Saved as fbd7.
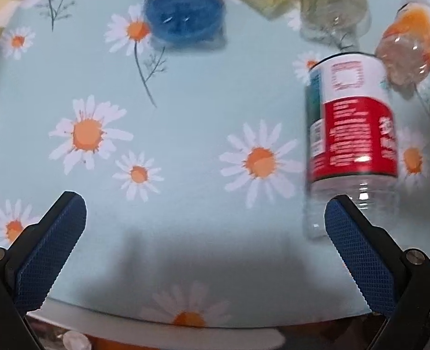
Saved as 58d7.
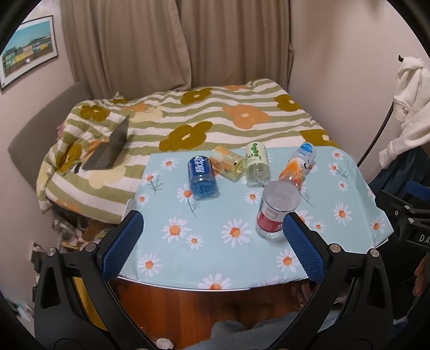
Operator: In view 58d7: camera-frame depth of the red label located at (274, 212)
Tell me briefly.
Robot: 243mm, roughly.
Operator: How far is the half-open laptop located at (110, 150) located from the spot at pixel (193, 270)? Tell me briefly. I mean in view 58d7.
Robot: Just about 710mm.
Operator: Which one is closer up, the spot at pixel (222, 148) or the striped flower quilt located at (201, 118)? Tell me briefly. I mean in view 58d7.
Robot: Closer: the spot at pixel (222, 148)
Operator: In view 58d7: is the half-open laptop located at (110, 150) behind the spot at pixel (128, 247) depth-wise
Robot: Yes.
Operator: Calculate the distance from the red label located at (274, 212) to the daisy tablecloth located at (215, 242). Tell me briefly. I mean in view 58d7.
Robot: Looks like 151mm.
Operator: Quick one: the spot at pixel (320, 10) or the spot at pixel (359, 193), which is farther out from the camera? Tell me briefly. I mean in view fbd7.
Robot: Looks like the spot at pixel (320, 10).
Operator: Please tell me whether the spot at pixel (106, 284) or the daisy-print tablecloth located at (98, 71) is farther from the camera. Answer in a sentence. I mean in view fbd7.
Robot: The daisy-print tablecloth located at (98, 71) is deeper.
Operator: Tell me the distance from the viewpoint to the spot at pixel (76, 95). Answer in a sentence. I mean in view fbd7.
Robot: The camera is 207mm from the spot at pixel (76, 95).
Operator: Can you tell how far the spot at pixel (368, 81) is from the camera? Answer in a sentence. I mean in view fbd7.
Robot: It's roughly 167mm from the lens.
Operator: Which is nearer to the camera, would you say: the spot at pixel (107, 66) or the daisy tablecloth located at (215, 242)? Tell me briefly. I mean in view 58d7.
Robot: The daisy tablecloth located at (215, 242).
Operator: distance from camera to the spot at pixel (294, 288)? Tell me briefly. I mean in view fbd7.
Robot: 196mm or so.
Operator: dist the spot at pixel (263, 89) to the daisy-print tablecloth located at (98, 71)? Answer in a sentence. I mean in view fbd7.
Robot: The distance is about 139mm.
